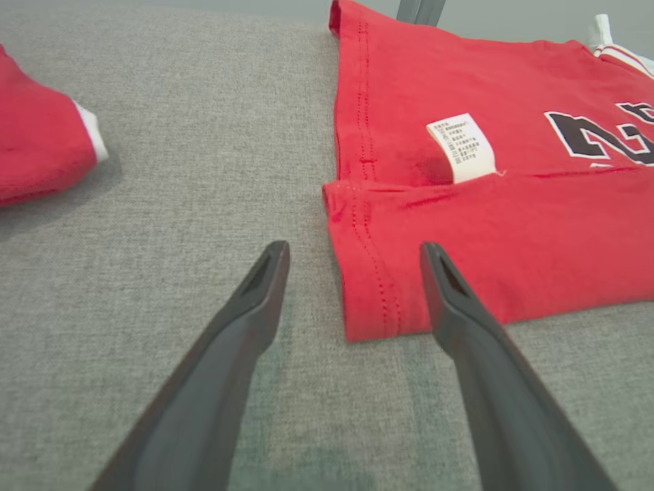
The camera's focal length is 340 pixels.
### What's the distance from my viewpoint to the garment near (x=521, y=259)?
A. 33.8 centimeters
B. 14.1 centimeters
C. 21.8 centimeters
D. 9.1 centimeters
B.

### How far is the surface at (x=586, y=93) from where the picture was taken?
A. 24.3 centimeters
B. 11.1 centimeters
A.

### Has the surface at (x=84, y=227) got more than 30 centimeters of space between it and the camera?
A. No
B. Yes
A.

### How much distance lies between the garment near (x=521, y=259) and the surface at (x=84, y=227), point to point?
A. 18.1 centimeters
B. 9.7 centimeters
A.

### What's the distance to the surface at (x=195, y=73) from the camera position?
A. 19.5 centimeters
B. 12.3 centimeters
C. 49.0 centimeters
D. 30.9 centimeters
A.

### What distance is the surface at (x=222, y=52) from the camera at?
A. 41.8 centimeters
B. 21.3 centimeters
B.

